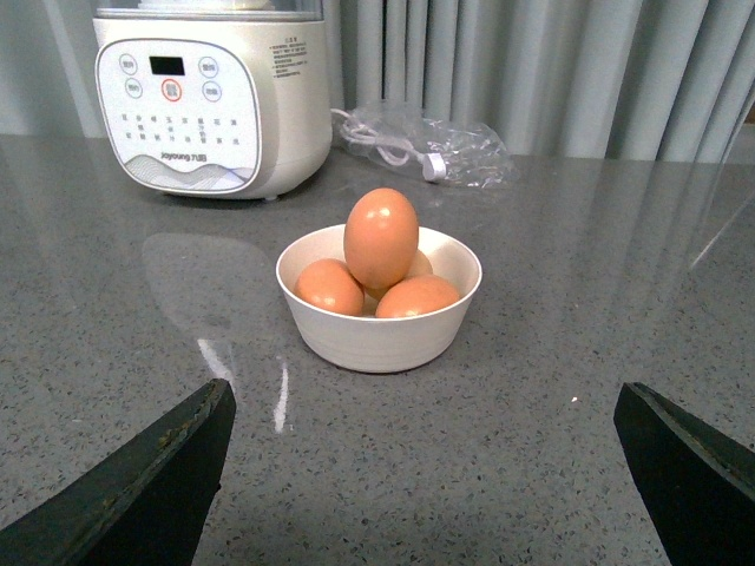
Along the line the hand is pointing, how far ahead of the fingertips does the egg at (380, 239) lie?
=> 0.156 metres.
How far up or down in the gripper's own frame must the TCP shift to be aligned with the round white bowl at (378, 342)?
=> 0.073 metres down.
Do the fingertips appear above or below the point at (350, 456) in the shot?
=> Above.
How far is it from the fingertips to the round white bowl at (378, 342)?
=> 0.138 metres.
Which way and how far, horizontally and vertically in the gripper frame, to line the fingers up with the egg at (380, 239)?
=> 0.007 metres left, 0.034 metres down.
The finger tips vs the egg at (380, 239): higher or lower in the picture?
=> Lower.
